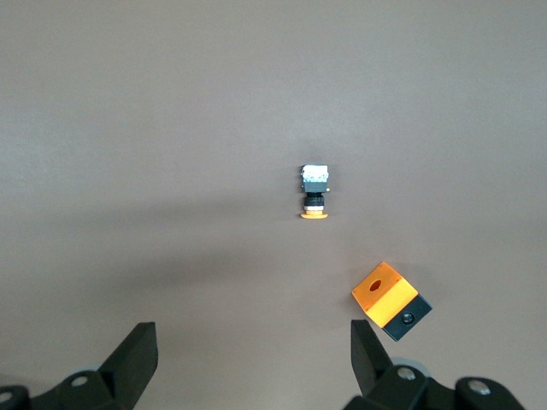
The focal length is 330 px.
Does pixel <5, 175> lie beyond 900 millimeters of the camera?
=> no
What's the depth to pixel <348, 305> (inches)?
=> 20.7
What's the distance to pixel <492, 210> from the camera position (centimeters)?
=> 51.1
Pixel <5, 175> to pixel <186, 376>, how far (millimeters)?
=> 408
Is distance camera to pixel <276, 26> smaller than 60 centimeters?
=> yes
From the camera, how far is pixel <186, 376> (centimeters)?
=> 53.3
